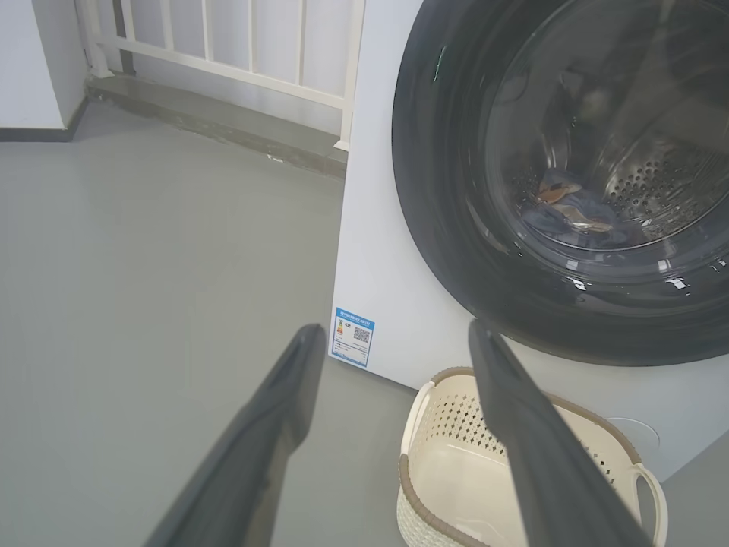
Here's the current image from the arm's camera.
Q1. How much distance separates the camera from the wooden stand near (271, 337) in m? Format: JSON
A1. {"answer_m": null}

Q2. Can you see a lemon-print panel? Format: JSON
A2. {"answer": false}

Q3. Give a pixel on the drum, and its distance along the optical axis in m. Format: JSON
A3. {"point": [680, 179], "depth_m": 0.34}

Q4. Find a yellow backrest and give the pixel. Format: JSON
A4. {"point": null}

